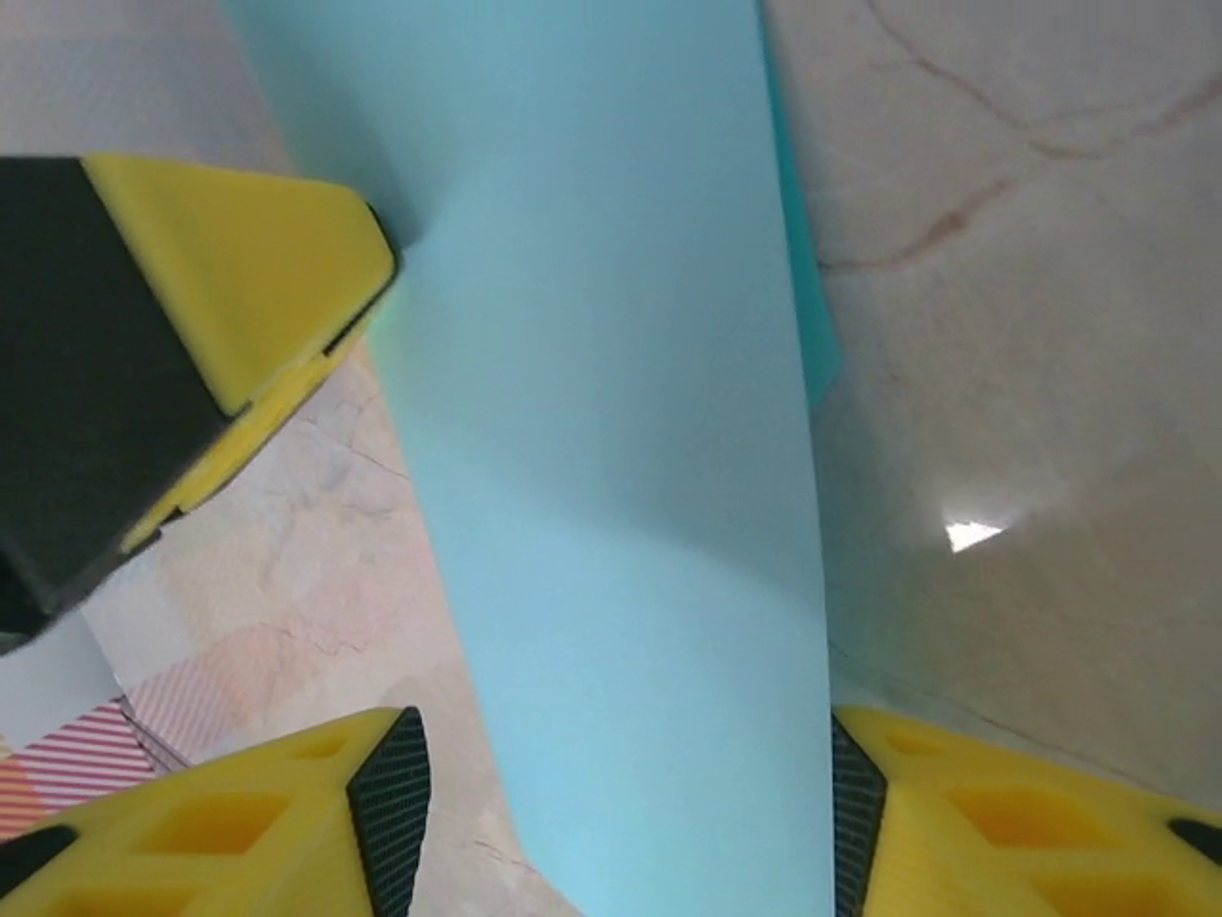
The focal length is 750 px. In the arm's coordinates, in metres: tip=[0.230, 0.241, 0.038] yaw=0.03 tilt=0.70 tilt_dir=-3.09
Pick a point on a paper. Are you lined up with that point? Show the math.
Paper: pixel (587, 354)
Spot straight below the gripper: (736, 627)
Gap right in the picture ≈ -0.027 m
Gap up in the picture ≈ 0.037 m
Picture right, in the arm's axes = (cos(yaw), sin(yaw)) = (cos(0.03), sin(0.03)) = (1.000, 0.030)
Picture up, in the arm's axes = (-sin(yaw), cos(yaw)) = (-0.030, 1.000)
Move = gap right * picture right + gap up * picture up = -0.027 * (1.000, 0.030) + 0.037 * (-0.030, 1.000) = (-0.028, 0.036) m
Goal = tip + move = (0.230, 0.241) + (-0.028, 0.036) = (0.202, 0.277) m
Length of the move = sqrt((-0.028)^2 + 0.036^2) = 0.046 m
Lined up (within 0.02 m)? 0.046 >= 0.02, so no
